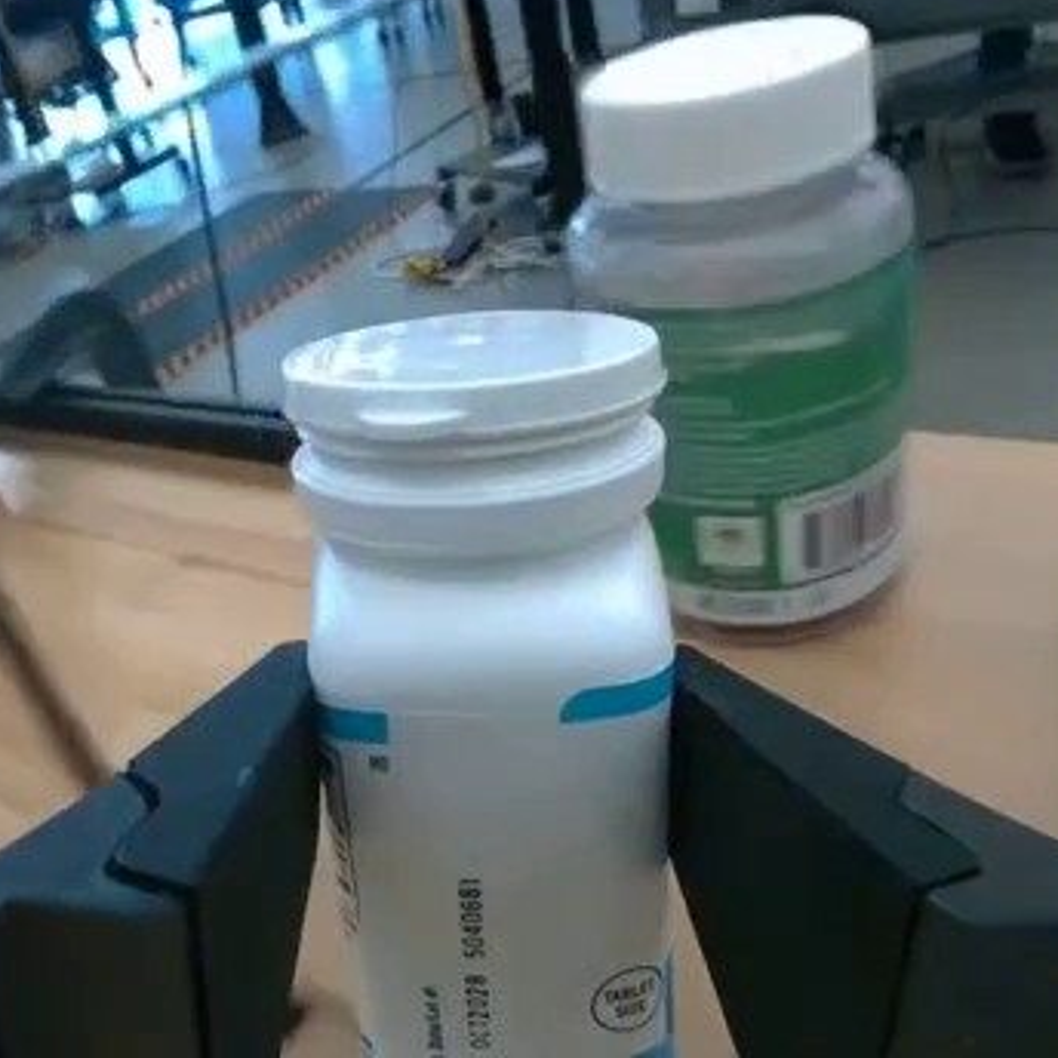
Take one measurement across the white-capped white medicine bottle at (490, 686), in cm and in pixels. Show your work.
Real size ≈ 3.3 cm
Edge pixels: (319, 692), (672, 681)
Size in the image = √((672 − 319)² + (692 − 681)²) = 353 px
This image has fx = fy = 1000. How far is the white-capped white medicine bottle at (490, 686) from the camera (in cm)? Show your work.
Distance from the camera = focal length × real size ÷ size in the image = 1000 × 3.3 ÷ 353 = 9.3 cm
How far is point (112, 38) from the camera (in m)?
4.12
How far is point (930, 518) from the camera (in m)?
0.24
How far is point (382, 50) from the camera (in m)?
4.20
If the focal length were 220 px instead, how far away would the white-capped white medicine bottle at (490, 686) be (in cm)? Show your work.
Distance from the camera = focal length × real size ÷ size in the image = 220 × 3.3 ÷ 353 = 2.1 cm
